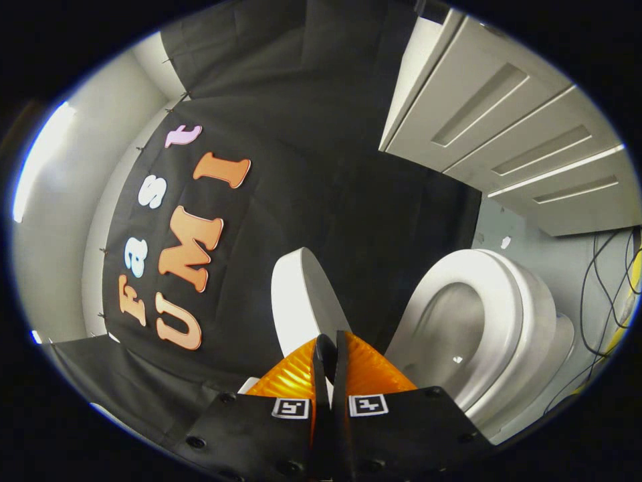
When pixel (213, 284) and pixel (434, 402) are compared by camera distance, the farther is pixel (213, 284).
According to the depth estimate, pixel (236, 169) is 37.5 in from the camera.
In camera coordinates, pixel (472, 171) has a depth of 12.3 in.
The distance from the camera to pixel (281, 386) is 3.2 in.
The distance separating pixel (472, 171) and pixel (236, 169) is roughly 38.1 in.
